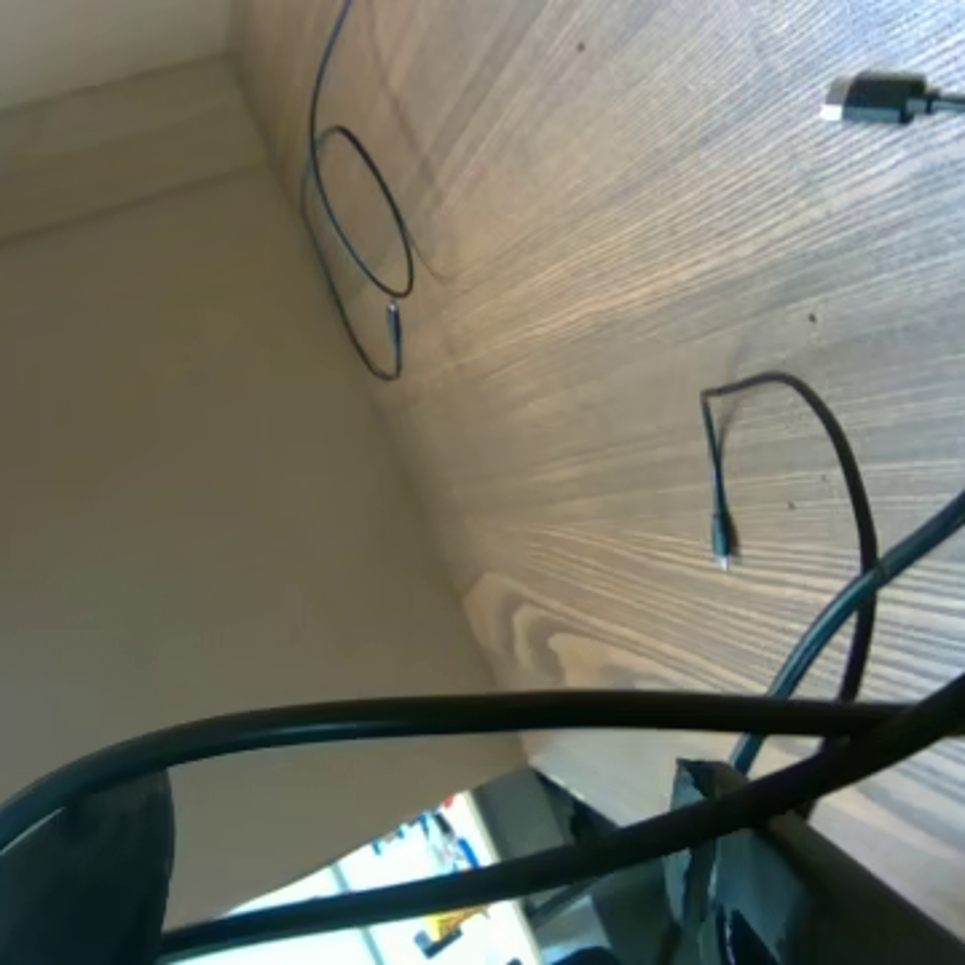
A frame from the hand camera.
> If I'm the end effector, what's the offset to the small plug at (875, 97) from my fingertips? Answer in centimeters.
Right: 13 cm, then up: 7 cm, then forward: 21 cm.
